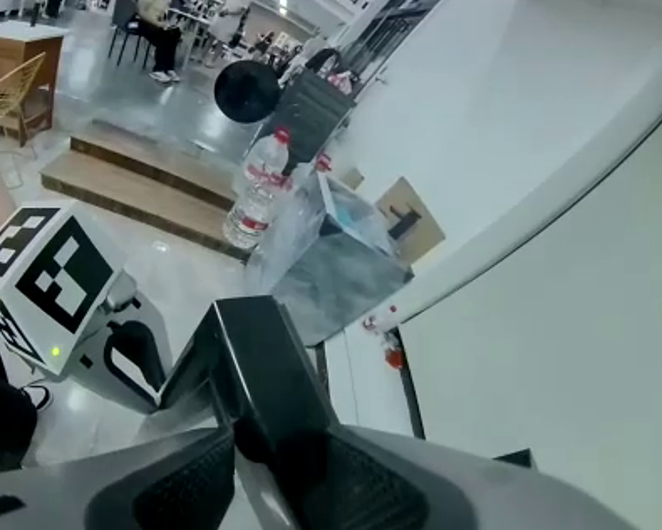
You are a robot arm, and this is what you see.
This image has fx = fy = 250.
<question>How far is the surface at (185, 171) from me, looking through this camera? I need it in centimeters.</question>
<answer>154.7 cm.</answer>
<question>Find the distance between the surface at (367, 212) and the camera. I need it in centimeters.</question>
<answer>143.7 cm.</answer>
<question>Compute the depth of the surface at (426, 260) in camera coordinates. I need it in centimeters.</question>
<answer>119.1 cm.</answer>
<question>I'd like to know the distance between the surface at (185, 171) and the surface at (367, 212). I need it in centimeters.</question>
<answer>124.3 cm.</answer>
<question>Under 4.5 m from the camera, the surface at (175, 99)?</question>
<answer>Yes.</answer>
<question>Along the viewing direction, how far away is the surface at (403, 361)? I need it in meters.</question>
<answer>1.382 m.</answer>
